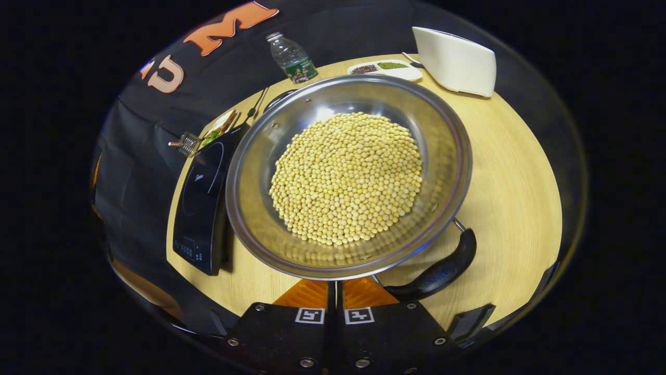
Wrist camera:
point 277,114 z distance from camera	20 centimetres
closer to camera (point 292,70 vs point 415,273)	Point 415,273
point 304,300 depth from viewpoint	8 centimetres
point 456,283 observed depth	11 centimetres
